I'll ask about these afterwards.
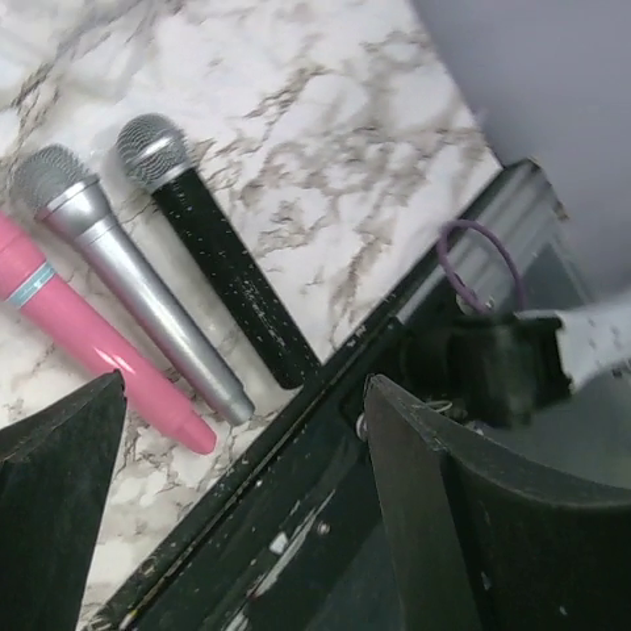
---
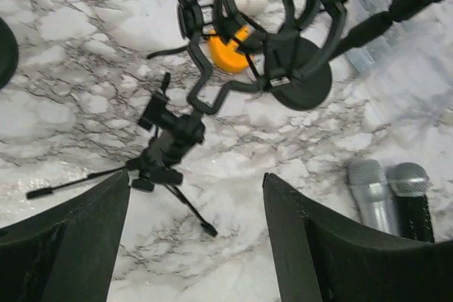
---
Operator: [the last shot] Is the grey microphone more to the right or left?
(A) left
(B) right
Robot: B
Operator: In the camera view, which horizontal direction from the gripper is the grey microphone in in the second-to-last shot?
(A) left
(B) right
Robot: A
